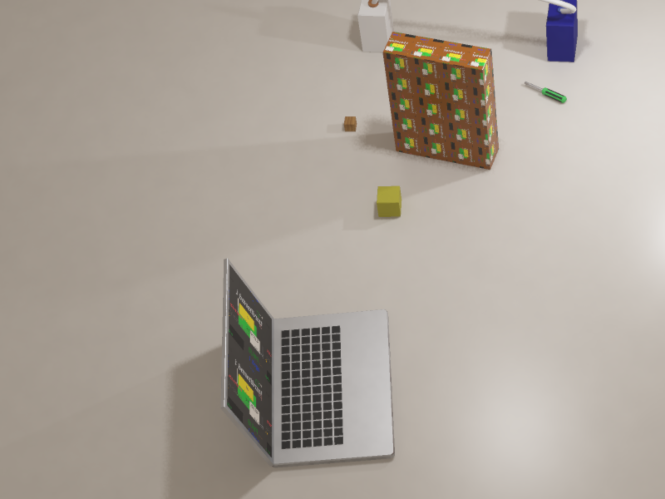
Measured from the camera, the block at x=389, y=201 is 3.7 m away.
Along the camera's viewing axis, the cube at x=350, y=123 is 3.9 m out.
The screwdriver at x=549, y=93 is at a depth of 3.9 m.
Along the camera's viewing axis, the laptop at x=306, y=381 is 3.5 m out.
